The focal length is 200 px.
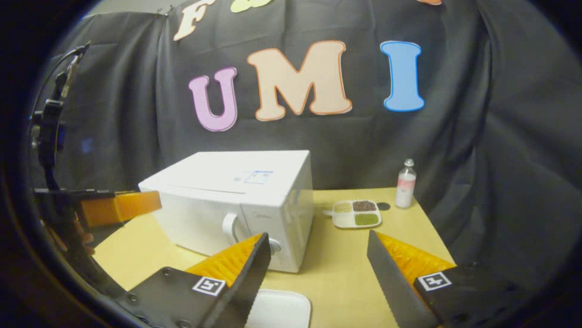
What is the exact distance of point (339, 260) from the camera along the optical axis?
0.433 m

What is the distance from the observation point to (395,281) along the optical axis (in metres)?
0.073

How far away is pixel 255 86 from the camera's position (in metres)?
0.685

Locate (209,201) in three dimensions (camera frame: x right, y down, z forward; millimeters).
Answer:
(-163, 85, 352)

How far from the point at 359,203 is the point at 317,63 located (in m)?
0.591

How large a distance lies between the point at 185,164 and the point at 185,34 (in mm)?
800

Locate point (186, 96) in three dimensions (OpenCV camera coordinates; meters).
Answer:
(-0.530, -0.364, 0.791)

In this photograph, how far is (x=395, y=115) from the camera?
23.80 inches

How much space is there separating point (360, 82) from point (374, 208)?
19.98 inches

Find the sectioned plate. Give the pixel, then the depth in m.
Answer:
(357,214), 0.591 m

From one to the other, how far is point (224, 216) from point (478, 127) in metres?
0.955

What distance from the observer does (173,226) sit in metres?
0.441

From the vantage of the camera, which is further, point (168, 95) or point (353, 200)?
point (168, 95)

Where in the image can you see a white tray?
(279, 312)

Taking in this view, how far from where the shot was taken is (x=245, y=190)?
362 mm

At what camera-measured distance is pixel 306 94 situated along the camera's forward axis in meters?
0.648

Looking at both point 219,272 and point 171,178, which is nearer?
point 219,272

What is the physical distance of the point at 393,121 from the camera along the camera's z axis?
0.616 m

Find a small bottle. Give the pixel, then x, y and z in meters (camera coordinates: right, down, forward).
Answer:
[405, 184], at (0.366, 0.078, 0.534)
